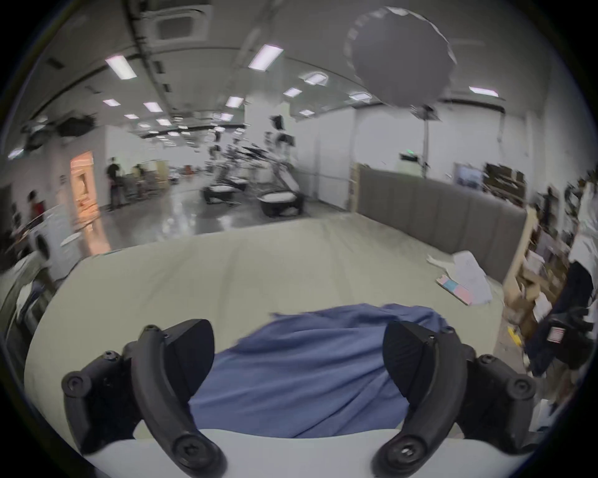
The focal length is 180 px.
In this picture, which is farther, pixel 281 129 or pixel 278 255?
pixel 281 129

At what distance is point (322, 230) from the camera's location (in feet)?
3.189

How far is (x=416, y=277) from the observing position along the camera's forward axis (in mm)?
566

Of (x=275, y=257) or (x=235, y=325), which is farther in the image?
(x=275, y=257)

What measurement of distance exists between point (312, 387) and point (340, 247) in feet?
1.997

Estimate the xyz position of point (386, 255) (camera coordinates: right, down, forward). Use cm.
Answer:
(38.8, 7.0, 72.1)

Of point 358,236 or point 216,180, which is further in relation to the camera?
point 216,180

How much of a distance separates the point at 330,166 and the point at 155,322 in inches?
131.45

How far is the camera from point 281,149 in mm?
2288

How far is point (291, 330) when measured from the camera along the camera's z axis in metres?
0.364

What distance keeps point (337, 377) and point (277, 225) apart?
0.870 m

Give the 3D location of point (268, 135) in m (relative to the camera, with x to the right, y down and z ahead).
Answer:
(-1.047, -3.618, 5.377)

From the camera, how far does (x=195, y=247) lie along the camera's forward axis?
738 mm

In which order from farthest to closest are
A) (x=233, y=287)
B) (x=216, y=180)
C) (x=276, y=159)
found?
(x=216, y=180) > (x=276, y=159) > (x=233, y=287)

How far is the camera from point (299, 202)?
8.850 ft

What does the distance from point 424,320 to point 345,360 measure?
7.62 inches

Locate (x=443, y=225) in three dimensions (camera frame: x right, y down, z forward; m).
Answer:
(0.760, -0.077, 0.730)

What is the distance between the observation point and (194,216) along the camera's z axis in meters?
2.906

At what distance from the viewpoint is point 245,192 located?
4.659 m

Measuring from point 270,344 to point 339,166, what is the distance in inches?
120.59

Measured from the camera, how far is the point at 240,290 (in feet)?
1.633

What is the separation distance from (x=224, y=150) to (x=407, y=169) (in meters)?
6.828

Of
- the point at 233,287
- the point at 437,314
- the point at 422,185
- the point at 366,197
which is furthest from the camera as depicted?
the point at 366,197
